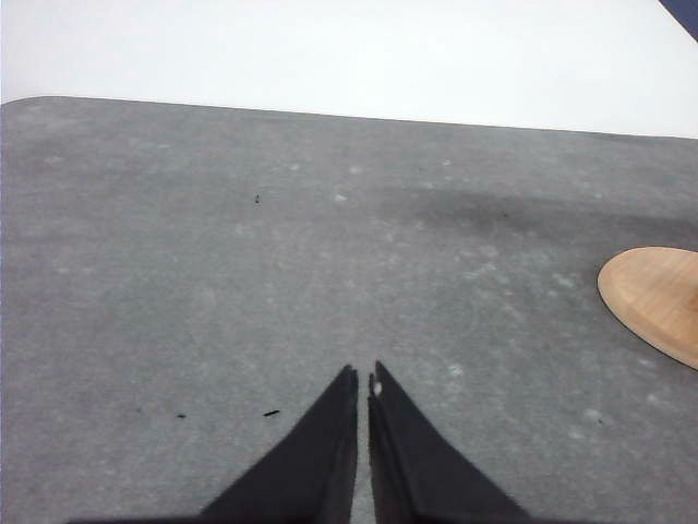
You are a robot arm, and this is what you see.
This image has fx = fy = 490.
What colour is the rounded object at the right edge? It is a light orange-brown, like pale wood.
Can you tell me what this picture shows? A mostly bare grey surface with a few tiny dark specks, part of a rounded wooden-looking object at the right edge, and two dark gripper fingers at the bottom.
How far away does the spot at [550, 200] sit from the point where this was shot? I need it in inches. 20.3 in.
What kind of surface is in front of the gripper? It is a flat, mottled grey surface with lighter blotches, like a stone or concrete tabletop.
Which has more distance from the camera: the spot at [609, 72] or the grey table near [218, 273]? The spot at [609, 72].
